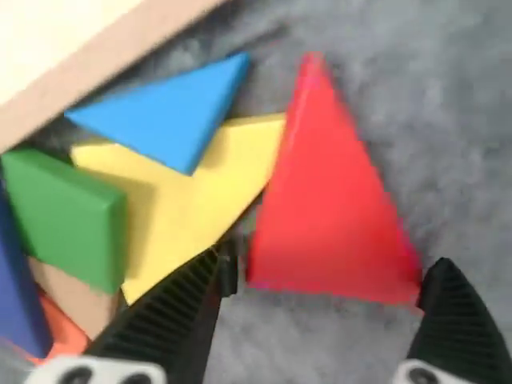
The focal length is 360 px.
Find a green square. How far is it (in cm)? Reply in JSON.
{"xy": [65, 211], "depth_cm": 9.8}
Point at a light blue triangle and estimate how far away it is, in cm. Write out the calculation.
Pixel: (172, 112)
Edge pixels: (155, 81), (184, 173)
Apparent size = √((184 - 155)² + (173 - 81)²) = 96 px
Real size ≈ 2.3 cm
Depth = focal length × real size / apparent size = 360 × 2.3 / 96 = 8.6 cm
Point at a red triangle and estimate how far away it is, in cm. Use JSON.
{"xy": [328, 208], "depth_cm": 10.5}
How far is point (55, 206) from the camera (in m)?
0.099
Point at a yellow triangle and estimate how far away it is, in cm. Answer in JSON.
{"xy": [201, 201], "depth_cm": 10.8}
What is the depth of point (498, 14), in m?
0.094
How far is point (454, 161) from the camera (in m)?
0.111
